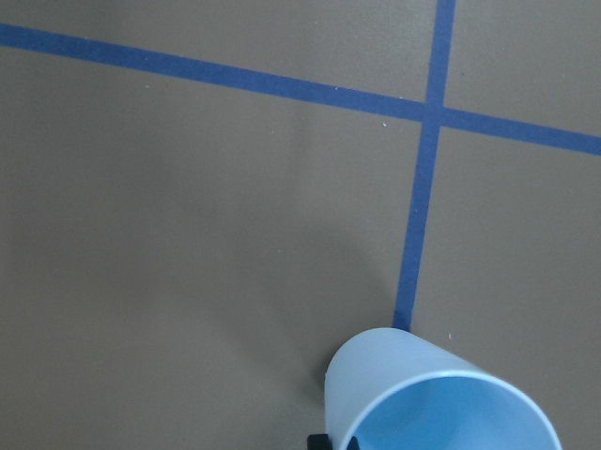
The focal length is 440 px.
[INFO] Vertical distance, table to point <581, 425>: 0.0cm
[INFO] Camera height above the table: 21.4cm
